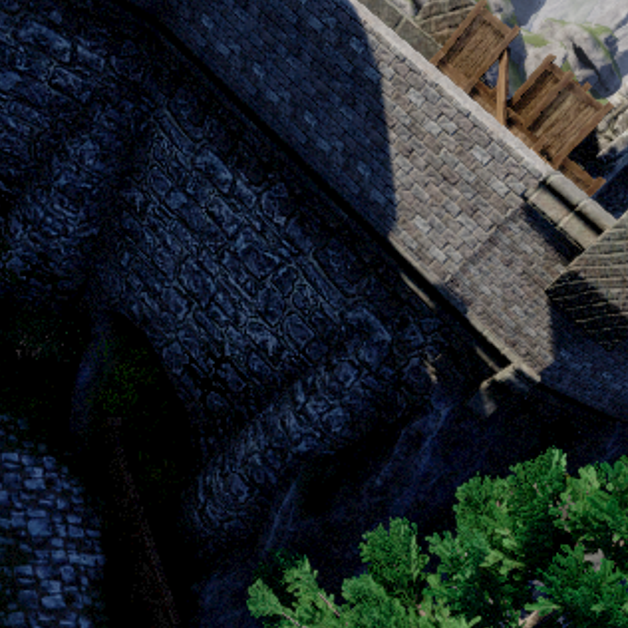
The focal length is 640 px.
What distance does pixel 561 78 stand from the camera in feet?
45.7

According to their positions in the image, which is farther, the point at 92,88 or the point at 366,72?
the point at 92,88

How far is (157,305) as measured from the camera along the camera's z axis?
52.2 feet

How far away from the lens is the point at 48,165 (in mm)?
15442

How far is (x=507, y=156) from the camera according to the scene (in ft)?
35.2

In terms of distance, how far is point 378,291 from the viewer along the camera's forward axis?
1284 centimetres

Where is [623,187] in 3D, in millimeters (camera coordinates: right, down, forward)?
(8173, -3291, 17845)

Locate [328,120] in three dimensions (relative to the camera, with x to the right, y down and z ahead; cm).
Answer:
(24, -356, 1216)

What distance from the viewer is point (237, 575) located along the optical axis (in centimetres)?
1313

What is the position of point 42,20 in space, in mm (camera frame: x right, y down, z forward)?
(-5877, -6268, 13802)

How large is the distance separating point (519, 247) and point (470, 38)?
5966mm

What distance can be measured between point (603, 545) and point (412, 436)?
5766mm

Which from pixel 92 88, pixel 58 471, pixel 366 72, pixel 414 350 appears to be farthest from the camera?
pixel 92 88

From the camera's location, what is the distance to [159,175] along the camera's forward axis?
15.1 meters

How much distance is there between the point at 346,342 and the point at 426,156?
402 cm

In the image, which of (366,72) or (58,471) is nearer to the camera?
(366,72)

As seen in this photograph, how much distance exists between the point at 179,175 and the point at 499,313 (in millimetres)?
7879

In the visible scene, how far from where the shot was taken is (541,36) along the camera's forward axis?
251ft

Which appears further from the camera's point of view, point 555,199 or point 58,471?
point 58,471

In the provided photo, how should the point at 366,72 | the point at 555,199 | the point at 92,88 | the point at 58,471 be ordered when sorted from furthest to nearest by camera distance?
the point at 92,88 → the point at 58,471 → the point at 366,72 → the point at 555,199

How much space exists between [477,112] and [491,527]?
22.2ft

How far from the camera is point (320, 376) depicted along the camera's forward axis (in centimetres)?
1334

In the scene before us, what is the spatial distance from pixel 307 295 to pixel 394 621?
24.8 feet
